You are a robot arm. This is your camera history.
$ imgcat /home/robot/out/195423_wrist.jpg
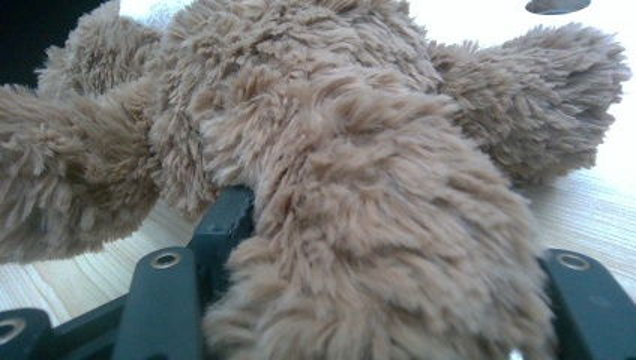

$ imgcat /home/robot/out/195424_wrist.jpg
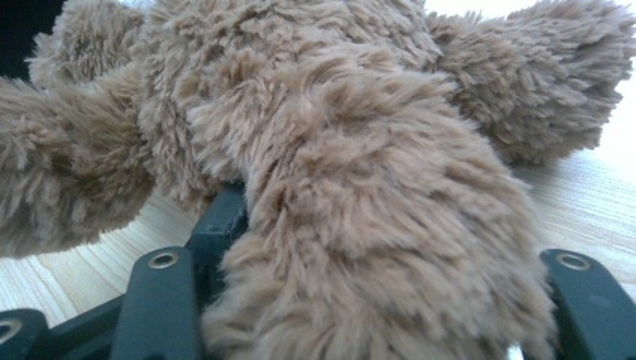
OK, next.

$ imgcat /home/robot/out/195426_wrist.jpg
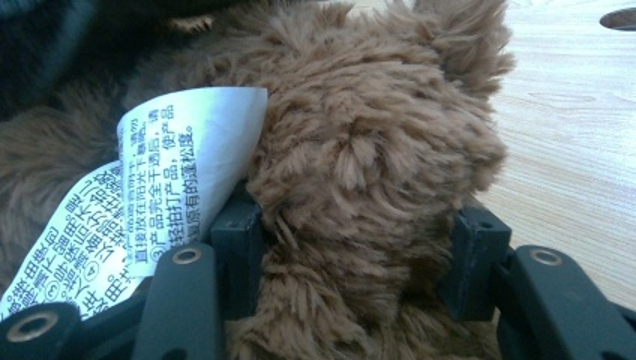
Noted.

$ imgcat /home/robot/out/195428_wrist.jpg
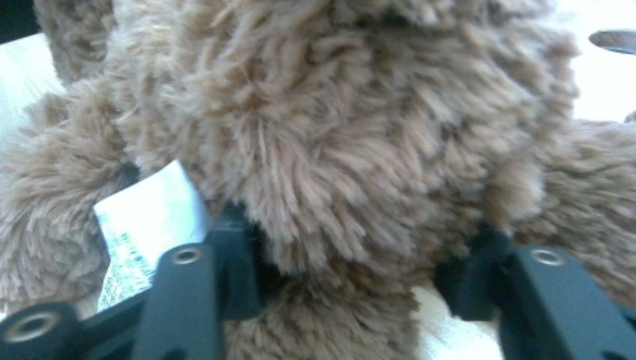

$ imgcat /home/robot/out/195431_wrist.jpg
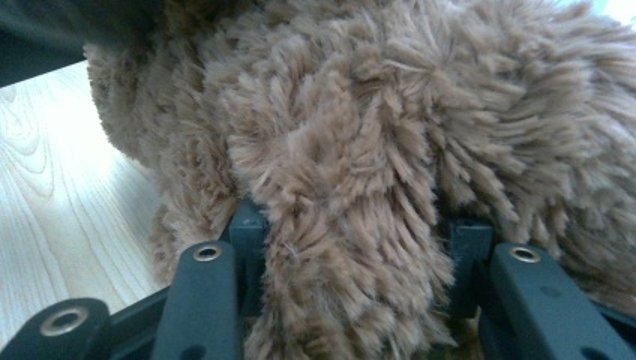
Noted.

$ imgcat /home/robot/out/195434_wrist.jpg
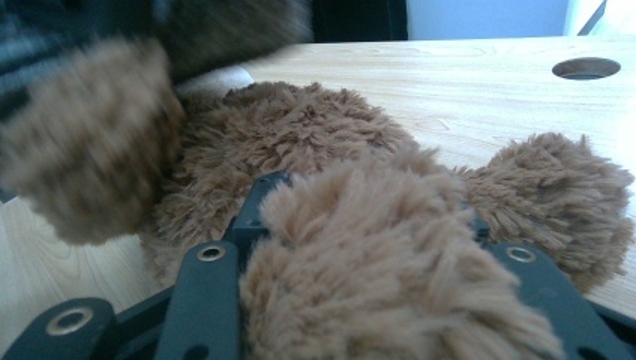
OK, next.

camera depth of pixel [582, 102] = 0.268 m.
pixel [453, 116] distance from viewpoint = 0.302 m.
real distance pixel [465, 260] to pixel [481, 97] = 0.301 m.
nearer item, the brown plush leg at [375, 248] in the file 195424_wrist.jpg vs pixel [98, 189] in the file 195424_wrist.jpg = The brown plush leg at [375, 248] in the file 195424_wrist.jpg.
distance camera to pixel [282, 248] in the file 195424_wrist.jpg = 0.063 m.
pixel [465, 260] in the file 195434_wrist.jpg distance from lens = 0.064 m.
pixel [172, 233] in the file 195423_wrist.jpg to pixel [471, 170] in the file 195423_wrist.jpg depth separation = 0.133 m.
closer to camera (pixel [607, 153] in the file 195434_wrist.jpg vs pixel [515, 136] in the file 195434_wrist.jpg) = Pixel [607, 153] in the file 195434_wrist.jpg.
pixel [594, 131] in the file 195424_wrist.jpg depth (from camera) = 0.123 m.
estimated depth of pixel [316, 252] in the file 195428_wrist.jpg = 0.072 m.
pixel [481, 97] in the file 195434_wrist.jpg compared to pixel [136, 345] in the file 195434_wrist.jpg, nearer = Pixel [136, 345] in the file 195434_wrist.jpg.
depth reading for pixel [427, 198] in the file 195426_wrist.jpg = 0.082 m.
